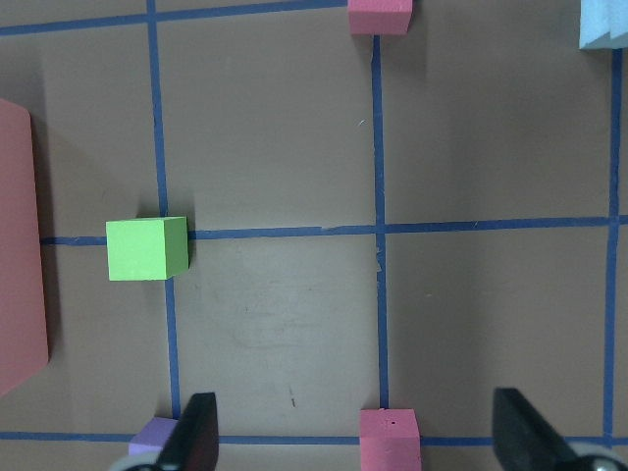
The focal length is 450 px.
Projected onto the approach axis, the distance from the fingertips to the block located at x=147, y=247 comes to 0.288 m.
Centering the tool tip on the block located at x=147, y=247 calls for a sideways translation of 0.178 m left.
